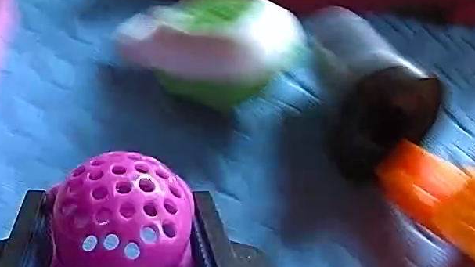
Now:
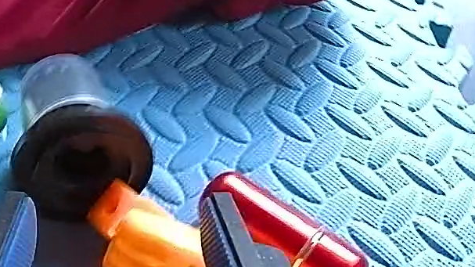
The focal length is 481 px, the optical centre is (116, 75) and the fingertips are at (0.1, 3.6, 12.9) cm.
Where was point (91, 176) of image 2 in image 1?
[389, 136]
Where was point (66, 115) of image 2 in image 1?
[403, 71]
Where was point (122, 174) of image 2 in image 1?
[415, 140]
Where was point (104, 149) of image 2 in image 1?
[410, 113]
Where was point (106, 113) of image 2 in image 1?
[429, 81]
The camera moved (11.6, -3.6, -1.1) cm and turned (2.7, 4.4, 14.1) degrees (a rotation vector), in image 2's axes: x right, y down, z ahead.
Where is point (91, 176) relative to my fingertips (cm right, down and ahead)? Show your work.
Same point in image 1: (389, 136)
Lens distortion: too large to triangulate
Estimated depth ≈ 19.7 cm
Right of the camera = (x − centre x) × depth ÷ focal length = (91 − 116) × 19.7 ÷ 481 = -1.0 cm
Down from the camera = (y − centre y) × depth ÷ focal length = (176 − 75) × 19.7 ÷ 481 = 4.1 cm
Offset = (right, down, depth) − fingertips = (-1.0, 4.1, 19.7) − (0.1, 3.6, 12.9) = (-1.1, 0.5, 6.8) cm
Between the fingers? no
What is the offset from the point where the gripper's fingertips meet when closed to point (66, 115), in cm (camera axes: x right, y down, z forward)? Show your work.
Same point in image 1: (403, 71)
Lens distortion: too large to triangulate
Estimated depth ≈ 18.3 cm
Right of the camera = (x − centre x) × depth ÷ focal length = (66 − 116) × 18.3 ÷ 481 = -1.9 cm
Down from the camera = (y − centre y) × depth ÷ focal length = (115 − 75) × 18.3 ÷ 481 = 1.5 cm
Offset = (right, down, depth) − fingertips = (-1.9, 1.5, 18.3) − (0.1, 3.6, 12.9) = (-2.0, -2.1, 5.4) cm
Between the fingers? no
